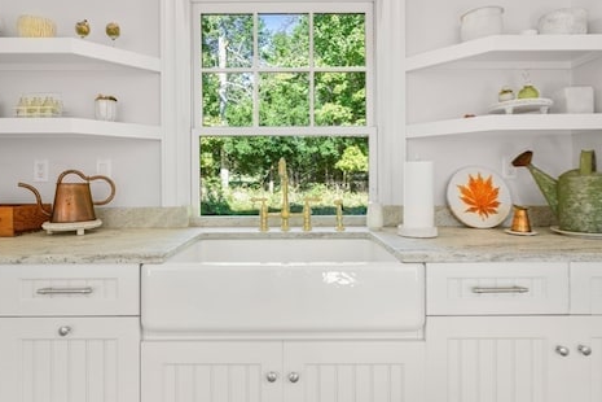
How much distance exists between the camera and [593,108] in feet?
6.56

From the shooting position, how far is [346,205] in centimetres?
229

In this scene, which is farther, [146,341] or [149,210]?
[149,210]

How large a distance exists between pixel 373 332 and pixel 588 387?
0.77 metres

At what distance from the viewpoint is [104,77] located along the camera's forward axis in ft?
6.88

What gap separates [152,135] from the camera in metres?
2.08

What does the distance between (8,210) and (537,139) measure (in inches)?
102

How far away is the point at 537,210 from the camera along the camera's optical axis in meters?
2.17

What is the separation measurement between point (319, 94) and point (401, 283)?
122 cm

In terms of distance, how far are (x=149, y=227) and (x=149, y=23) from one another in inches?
41.5

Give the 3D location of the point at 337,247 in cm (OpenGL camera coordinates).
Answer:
(17, -22, -203)

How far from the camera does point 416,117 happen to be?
7.11 ft

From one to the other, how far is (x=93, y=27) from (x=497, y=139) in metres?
2.18

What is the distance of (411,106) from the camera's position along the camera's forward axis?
7.09 ft

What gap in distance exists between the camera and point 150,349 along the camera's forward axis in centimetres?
146

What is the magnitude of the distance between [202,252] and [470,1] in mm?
1866

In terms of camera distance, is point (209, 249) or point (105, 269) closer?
point (105, 269)

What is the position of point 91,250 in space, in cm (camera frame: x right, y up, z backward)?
(-77, -18, -152)

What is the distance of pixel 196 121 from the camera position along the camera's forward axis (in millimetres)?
2247

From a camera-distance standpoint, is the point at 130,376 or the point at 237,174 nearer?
the point at 130,376

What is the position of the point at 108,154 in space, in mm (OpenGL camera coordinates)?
(-1007, 242, -2129)
